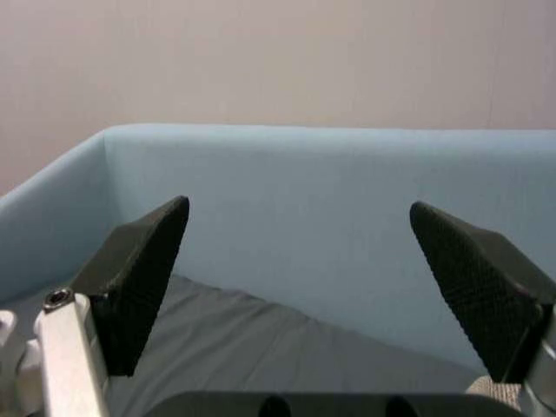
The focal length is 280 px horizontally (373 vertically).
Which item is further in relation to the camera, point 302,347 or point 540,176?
point 302,347

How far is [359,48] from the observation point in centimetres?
65.2

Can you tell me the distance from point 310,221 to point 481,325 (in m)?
0.477

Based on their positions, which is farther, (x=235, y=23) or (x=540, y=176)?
(x=235, y=23)

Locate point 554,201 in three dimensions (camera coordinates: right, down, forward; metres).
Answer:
(0.404, -0.009, 0.404)

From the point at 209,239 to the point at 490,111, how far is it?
657mm

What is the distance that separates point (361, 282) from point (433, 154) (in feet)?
0.717

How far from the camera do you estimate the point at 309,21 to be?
0.679 m

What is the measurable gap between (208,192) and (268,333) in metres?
0.273

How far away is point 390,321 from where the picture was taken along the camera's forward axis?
0.552m

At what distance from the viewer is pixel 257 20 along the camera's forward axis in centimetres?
72.4

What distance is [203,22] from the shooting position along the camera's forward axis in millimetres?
777

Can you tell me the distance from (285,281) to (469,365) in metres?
0.374

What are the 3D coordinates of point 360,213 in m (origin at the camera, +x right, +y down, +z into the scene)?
(0.157, 0.004, 0.520)

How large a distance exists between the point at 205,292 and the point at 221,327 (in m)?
0.113

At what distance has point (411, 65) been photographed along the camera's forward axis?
621 millimetres

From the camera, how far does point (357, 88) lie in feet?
2.196

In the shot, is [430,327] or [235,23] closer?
[430,327]

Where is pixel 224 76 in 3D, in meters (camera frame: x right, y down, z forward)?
(-0.141, -0.281, 0.787)

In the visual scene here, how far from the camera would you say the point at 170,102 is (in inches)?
34.28

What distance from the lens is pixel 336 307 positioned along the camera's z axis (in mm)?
599

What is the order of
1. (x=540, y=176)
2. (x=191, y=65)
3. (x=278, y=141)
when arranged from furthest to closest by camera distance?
(x=191, y=65)
(x=278, y=141)
(x=540, y=176)

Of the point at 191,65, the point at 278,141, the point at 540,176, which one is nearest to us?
the point at 540,176
